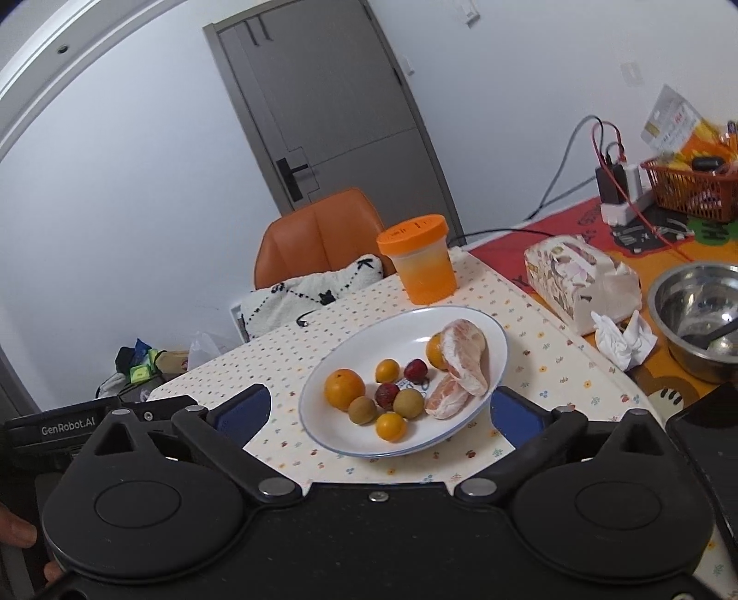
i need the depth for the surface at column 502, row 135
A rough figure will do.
around 109 centimeters
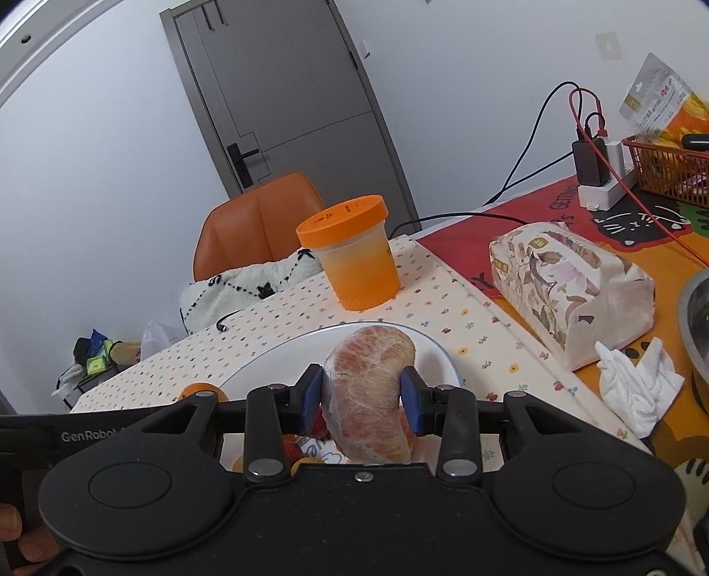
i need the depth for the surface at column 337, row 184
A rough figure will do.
around 168 centimeters
